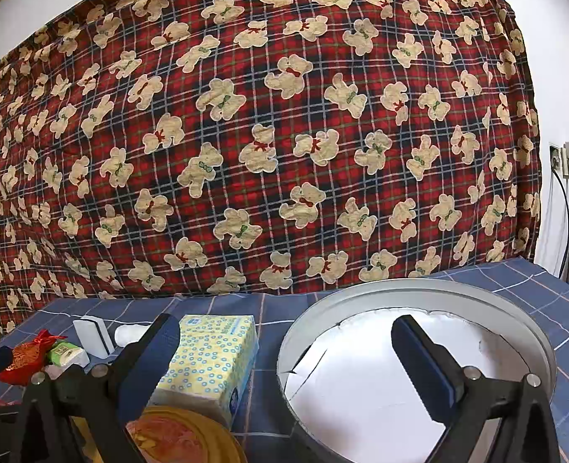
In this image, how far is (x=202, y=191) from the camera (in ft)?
1.27

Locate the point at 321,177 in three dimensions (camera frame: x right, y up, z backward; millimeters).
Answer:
(59, 86, -397)

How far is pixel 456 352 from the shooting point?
0.736 ft

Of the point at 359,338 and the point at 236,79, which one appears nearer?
the point at 359,338

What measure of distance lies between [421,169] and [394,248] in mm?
155

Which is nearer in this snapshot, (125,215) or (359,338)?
(359,338)

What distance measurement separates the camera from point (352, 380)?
223 millimetres

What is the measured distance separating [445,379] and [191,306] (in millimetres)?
421

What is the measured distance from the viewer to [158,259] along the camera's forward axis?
1.355ft

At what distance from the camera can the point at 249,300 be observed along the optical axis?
420 mm

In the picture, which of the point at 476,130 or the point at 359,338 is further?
the point at 476,130

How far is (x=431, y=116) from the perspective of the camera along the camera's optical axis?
0.39m

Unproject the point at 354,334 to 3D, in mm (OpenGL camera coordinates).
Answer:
(86, -125, -288)

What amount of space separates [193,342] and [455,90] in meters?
0.60

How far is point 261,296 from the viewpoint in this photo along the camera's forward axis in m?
0.43

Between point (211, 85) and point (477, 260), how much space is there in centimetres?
62.2

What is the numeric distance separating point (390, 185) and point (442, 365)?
394mm

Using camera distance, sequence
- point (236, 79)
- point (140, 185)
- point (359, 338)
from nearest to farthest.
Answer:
point (359, 338) → point (236, 79) → point (140, 185)

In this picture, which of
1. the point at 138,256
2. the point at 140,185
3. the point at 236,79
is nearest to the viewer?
the point at 236,79

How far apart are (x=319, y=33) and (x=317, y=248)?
0.37 m

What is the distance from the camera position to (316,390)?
8.50 inches

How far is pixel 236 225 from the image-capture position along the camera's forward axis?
16.01 inches

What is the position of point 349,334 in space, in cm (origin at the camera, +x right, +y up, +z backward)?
(7.9, -12.5, -28.9)
